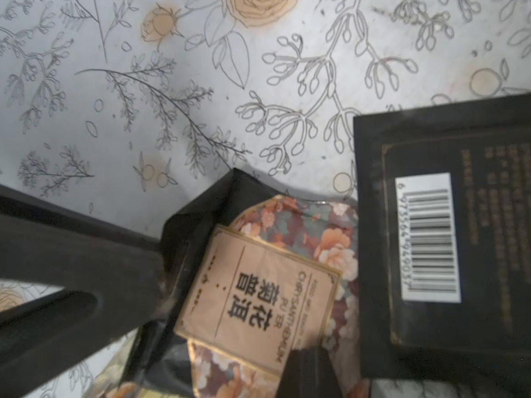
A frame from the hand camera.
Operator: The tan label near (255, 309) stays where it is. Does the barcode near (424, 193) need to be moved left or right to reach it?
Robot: left
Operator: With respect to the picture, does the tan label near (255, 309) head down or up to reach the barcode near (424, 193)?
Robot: up
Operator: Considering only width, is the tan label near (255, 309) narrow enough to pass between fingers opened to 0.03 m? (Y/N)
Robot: N.
